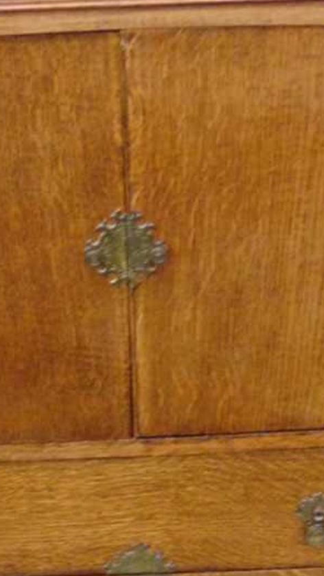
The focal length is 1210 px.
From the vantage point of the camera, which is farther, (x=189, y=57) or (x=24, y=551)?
(x=24, y=551)

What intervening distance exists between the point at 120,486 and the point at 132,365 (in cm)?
19

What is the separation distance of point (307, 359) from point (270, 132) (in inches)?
12.3

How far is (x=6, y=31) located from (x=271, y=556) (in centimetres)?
82

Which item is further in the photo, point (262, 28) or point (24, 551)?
point (24, 551)

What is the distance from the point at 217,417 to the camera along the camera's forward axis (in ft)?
5.34

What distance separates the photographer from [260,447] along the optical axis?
1.65 meters

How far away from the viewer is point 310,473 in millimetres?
1674

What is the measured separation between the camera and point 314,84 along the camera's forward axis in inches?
57.3

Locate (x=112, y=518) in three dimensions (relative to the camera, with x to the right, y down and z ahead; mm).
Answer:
(-69, 324, 1687)

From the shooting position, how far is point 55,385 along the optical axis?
62.8 inches

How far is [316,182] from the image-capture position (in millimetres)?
1502

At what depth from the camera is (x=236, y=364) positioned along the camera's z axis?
1.59 m

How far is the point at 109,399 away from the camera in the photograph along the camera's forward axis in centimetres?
161

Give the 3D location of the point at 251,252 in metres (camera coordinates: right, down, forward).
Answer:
(0.11, -0.04, 1.53)

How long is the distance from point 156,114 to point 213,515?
1.91 feet

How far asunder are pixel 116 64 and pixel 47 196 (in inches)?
7.2

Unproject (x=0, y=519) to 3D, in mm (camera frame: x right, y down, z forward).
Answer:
(-227, 326, 1681)

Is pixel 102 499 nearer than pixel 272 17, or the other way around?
pixel 272 17

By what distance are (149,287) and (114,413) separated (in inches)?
7.6

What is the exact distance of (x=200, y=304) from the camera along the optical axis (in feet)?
5.10
